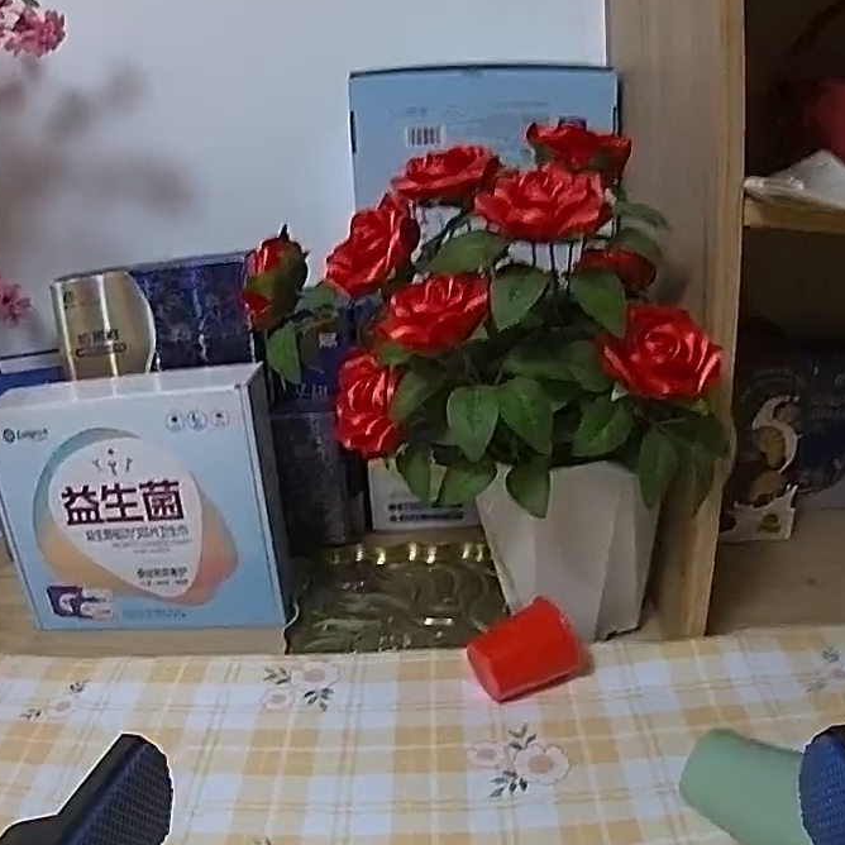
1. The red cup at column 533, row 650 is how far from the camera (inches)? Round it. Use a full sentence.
The z-distance from the camera to the red cup at column 533, row 650 is 22 in.
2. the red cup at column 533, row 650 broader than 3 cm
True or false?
true
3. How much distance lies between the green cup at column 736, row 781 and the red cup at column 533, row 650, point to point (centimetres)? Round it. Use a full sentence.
The red cup at column 533, row 650 lies at a distance from the green cup at column 736, row 781 of about 18 cm.
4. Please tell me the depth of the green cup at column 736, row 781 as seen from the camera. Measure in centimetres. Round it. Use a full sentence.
From the viewpoint of this photo, the green cup at column 736, row 781 is 41 cm away.
